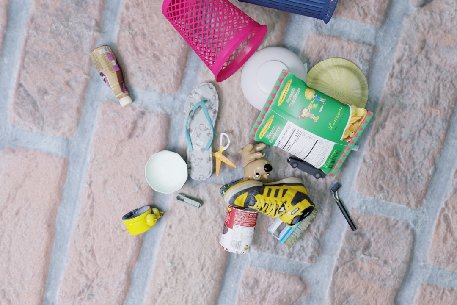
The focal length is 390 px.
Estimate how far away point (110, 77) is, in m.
1.021
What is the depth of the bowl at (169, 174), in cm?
106.7
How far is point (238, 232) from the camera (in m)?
1.018
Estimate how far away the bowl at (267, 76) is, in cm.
102.3
